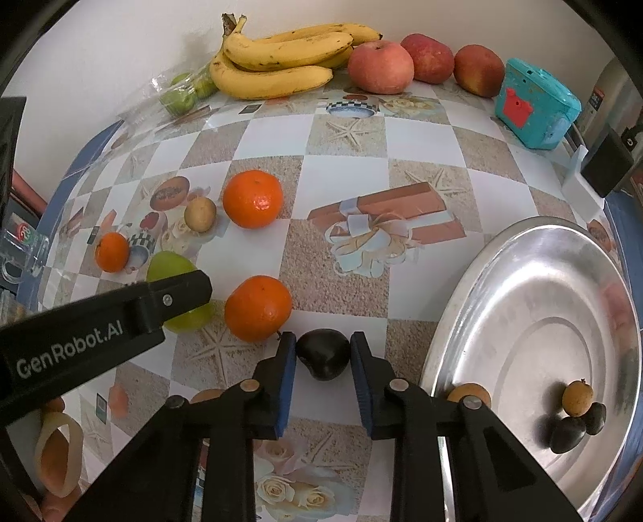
(1) will need to grip the dark fruit at [324, 348], how wide is it
Solution: Approximately 1.0 in
(2) Checking: how far is the dark fruit at [324, 348] from the metal bowl at [519, 305]?
Solution: Approximately 5.0 in
